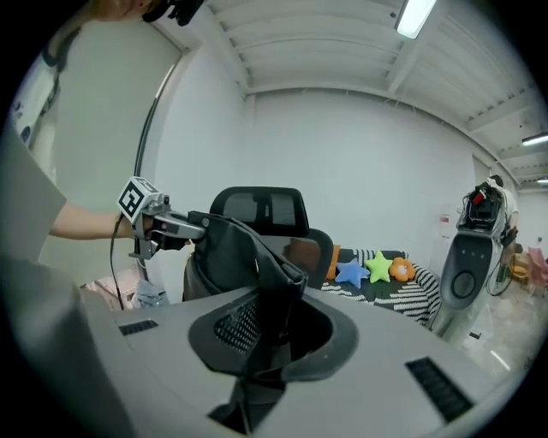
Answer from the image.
* **point 285,153 distance from viewpoint:** 1.50 m
* **range point 262,107 to point 174,275:** 2.20 m
* **camera range to point 312,158:** 1.44 m
* **point 371,293 depth (from camera):** 0.93 m
* **depth order point 356,254 vs point 174,275 - farther:** Point 356,254
